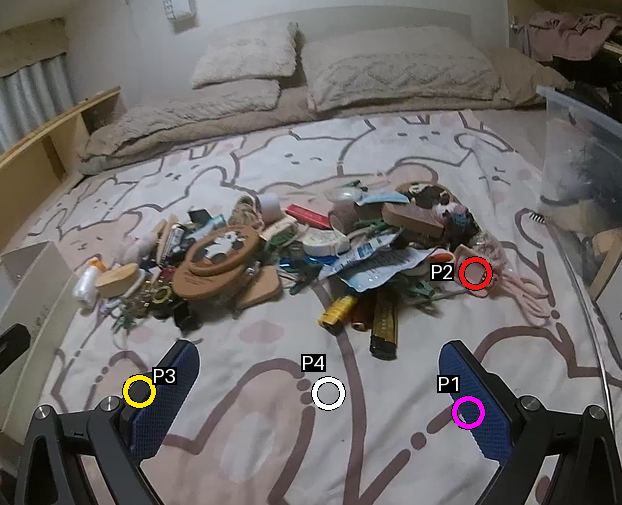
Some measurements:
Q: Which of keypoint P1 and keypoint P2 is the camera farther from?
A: keypoint P2
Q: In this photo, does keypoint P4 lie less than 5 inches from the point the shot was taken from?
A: no
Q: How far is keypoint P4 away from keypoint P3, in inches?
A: 7.0
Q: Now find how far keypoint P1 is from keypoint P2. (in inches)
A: 8.4
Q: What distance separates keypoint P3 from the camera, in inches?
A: 2.7
